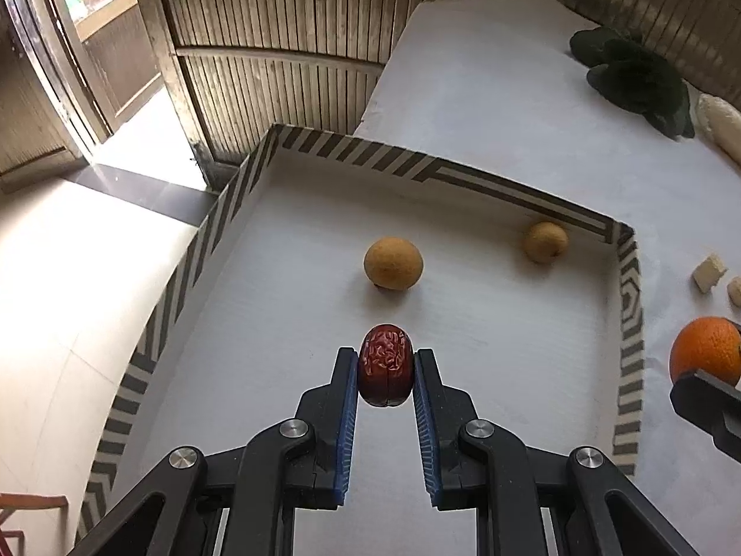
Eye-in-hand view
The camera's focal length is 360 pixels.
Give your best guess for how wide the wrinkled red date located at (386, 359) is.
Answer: 1.7 centimeters
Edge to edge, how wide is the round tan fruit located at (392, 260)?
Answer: 2.8 centimeters
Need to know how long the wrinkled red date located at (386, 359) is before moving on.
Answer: 2.7 centimeters
